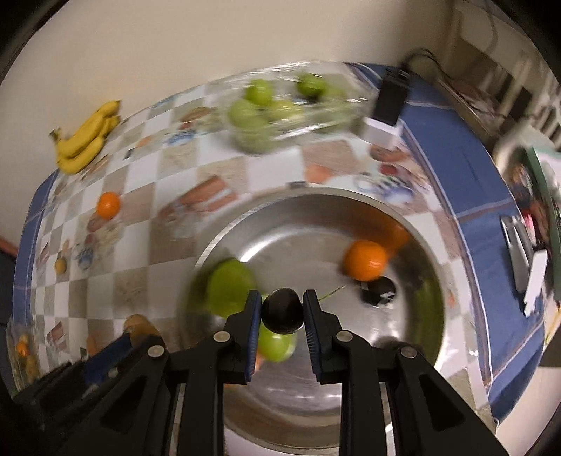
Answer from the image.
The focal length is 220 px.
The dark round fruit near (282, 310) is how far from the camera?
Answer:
0.115 metres from the camera.
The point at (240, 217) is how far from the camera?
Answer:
0.189 metres from the camera.
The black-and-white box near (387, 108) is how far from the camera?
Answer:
0.197 metres from the camera.
